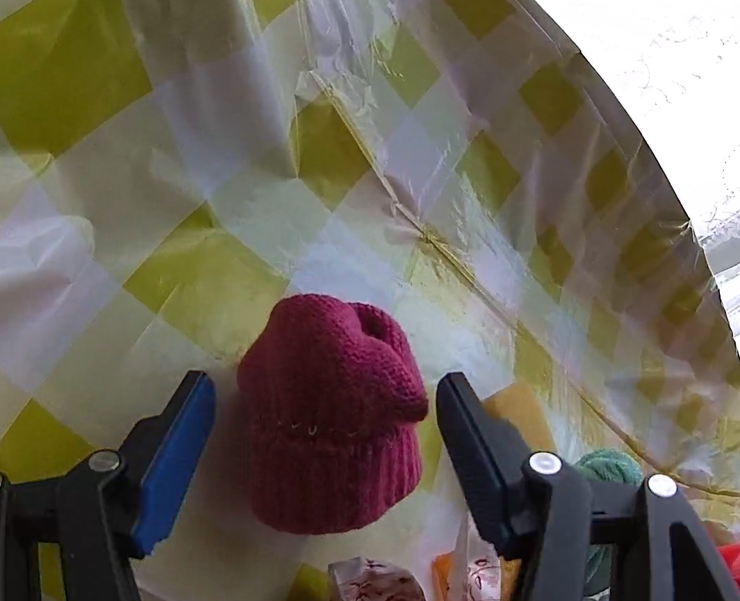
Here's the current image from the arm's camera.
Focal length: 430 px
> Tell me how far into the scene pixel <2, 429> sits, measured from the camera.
about 0.092 metres
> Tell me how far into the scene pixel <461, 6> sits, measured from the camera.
about 0.291 metres
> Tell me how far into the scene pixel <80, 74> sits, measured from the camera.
about 0.099 metres
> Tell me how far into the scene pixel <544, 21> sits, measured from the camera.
about 0.307 metres
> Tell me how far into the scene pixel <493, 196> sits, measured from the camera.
about 0.333 metres
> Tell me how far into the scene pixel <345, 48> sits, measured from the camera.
about 0.223 metres
